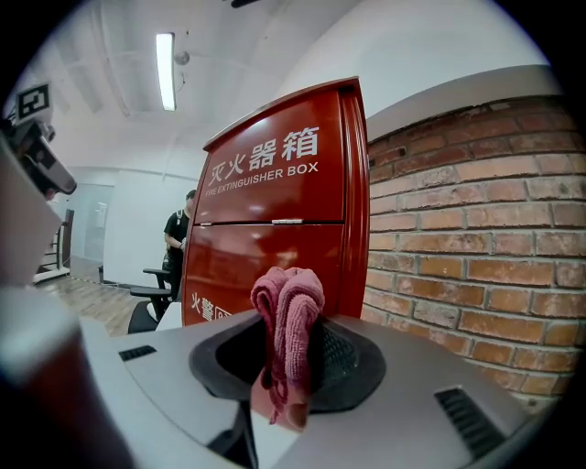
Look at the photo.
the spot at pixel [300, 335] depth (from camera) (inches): 3.0
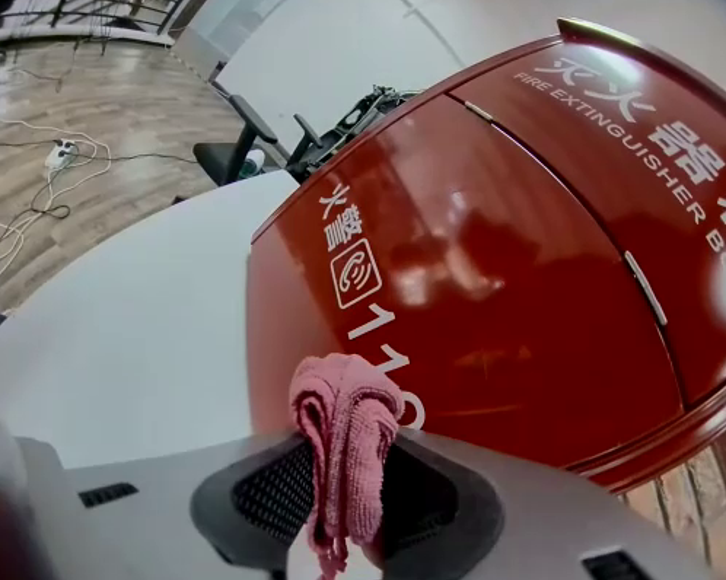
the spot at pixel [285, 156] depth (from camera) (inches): 92.3
